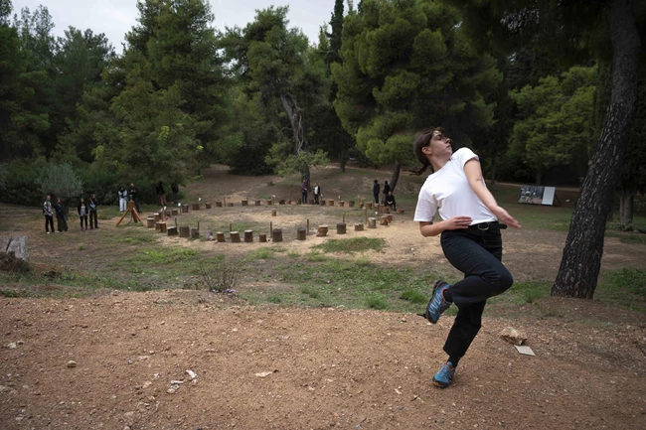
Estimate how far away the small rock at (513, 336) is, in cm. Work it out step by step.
Edges: (501, 330), (526, 342)
True span: about 26.5 cm
Apparent span = sqrt((526 - 501)^2 + (342 - 330)^2) = 28 px
Focal length: about 450 px
Distance = focal length * true span / apparent span = 450 * 26.5 / 28 = 425.9 cm
